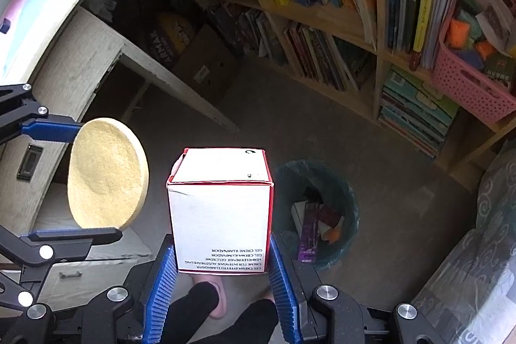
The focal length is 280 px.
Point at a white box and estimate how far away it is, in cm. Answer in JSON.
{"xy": [219, 190], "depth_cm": 9.4}
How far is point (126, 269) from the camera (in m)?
0.879
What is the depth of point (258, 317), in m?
0.647
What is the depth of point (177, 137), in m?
1.041
